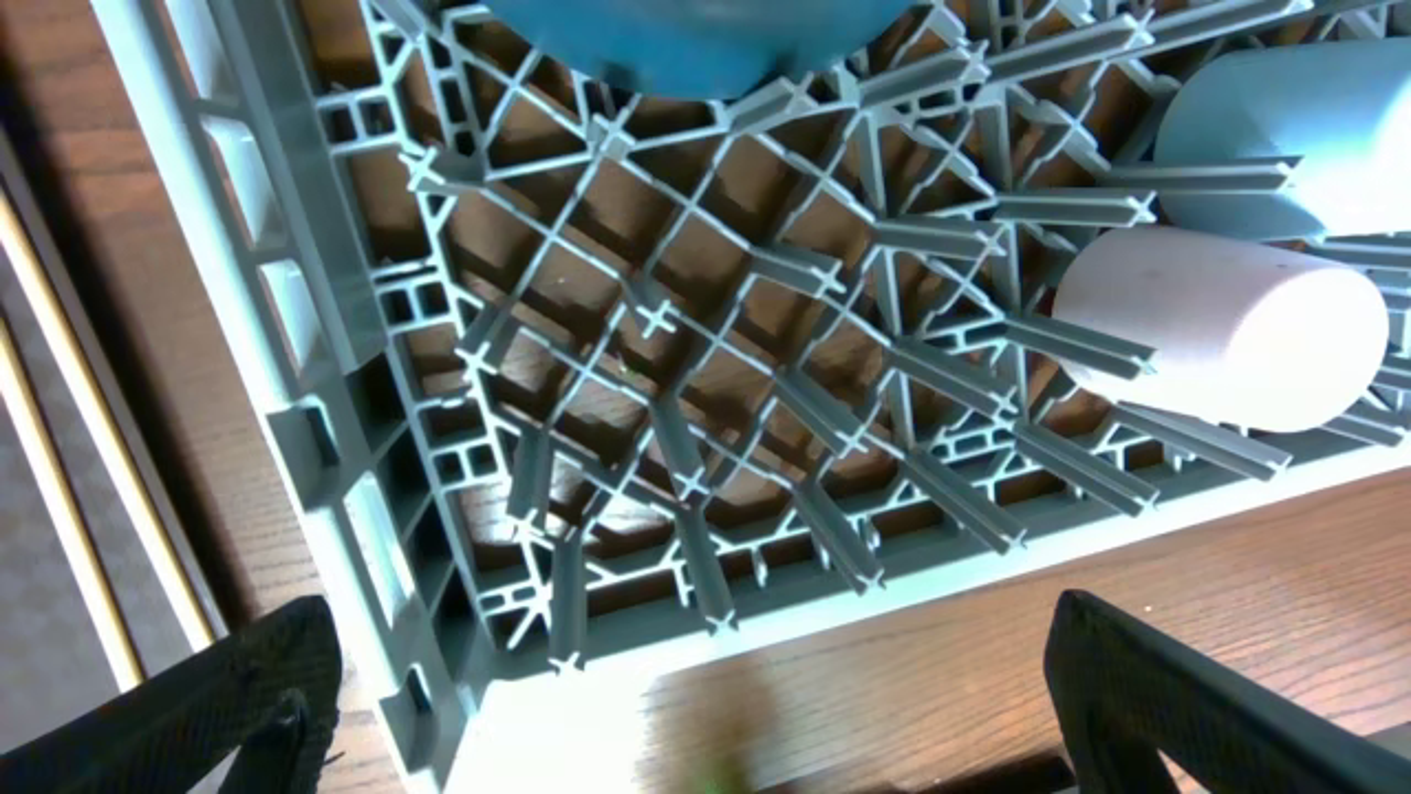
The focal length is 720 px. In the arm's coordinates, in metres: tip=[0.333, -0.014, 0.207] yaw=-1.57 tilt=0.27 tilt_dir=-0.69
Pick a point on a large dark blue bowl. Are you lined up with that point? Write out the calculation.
Large dark blue bowl: pixel (669, 47)
Spot straight below the gripper: (614, 370)
Error right in the image ≈ 0.014 m
Error up in the image ≈ 0.108 m
Image right, in the arm's axes = (cos(yaw), sin(yaw)) = (cos(-1.57), sin(-1.57)) = (0.001, -1.000)
Image up, in the arm's axes = (-sin(yaw), cos(yaw)) = (1.000, 0.001)
Move = error right × image right + error up × image up = 0.014 × (0.001, -1.000) + 0.108 × (1.000, 0.001) = (0.108, -0.014) m
New position = tip + move = (0.333, -0.014) + (0.108, -0.014) = (0.441, -0.028) m
Distance to move = √(0.108² + (-0.014)²) = 0.109 m
Lined up (within 0.02 m)? 0.109 ≥ 0.02, so no
